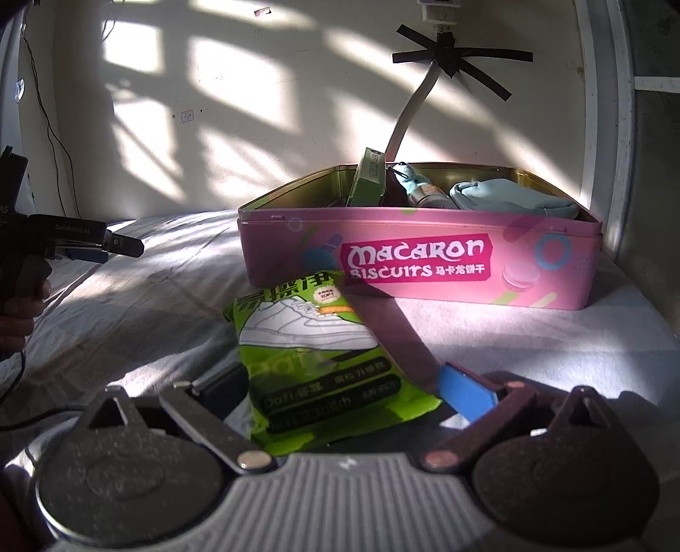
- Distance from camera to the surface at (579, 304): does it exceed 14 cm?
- yes
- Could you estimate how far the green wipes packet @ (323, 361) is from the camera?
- 15.4 cm
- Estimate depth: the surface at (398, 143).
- 47.8 cm
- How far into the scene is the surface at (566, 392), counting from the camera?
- 13.8 cm
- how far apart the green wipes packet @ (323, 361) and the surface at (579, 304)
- 19.8 cm
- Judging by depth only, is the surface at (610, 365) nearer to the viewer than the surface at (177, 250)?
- yes
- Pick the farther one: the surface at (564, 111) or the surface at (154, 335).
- the surface at (564, 111)
